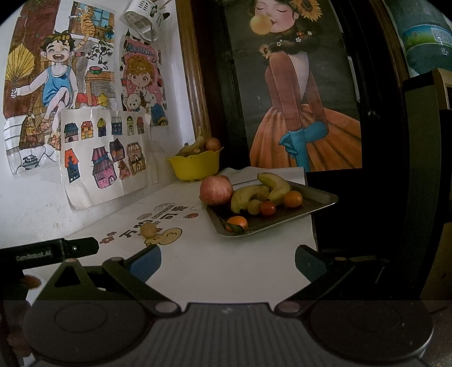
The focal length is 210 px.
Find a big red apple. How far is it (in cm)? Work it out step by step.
Pixel: (216, 190)
Edge pixels: (199, 193), (232, 188)
Size in pixels = √((232 − 199)² + (193 − 188)²) = 33 px
True size ≈ 6.6 cm
Distance = focal length × true size ÷ size in pixels = 210 × 6.6 ÷ 33 = 42.0 cm
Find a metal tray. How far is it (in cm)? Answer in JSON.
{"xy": [316, 198], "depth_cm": 35.9}
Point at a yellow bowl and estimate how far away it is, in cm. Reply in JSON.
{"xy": [195, 166], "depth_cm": 71.8}
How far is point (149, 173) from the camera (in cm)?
67.9
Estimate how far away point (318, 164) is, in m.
0.98
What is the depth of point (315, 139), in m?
0.94
